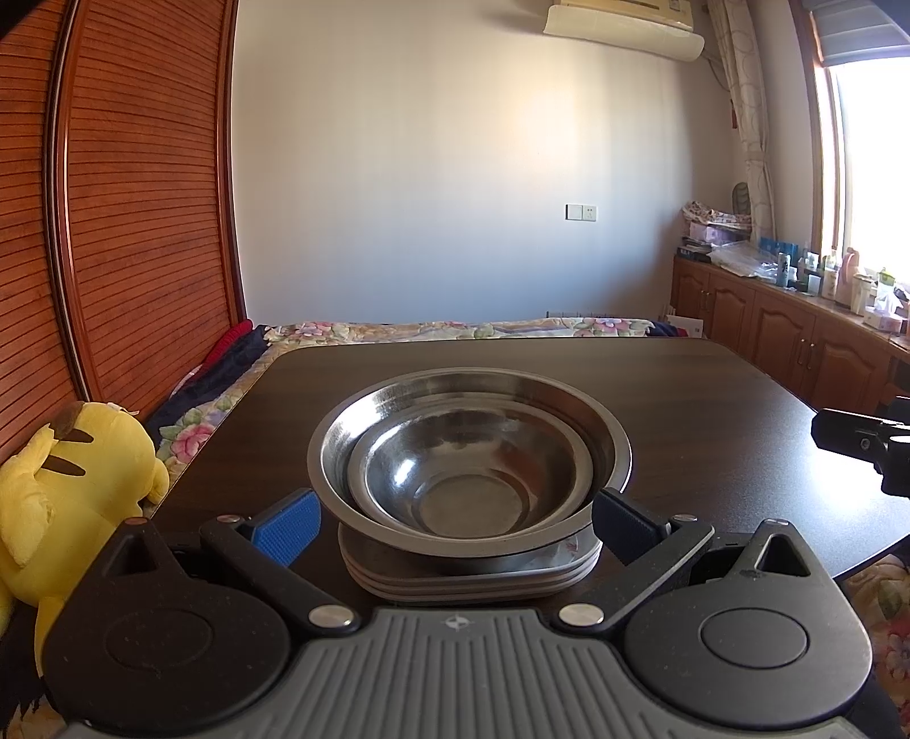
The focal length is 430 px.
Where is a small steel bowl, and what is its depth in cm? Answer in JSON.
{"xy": [482, 465], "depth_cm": 26.9}
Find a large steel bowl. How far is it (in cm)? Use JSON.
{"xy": [339, 432], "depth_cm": 24.0}
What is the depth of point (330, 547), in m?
0.24
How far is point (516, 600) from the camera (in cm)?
20.3
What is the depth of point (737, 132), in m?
1.66
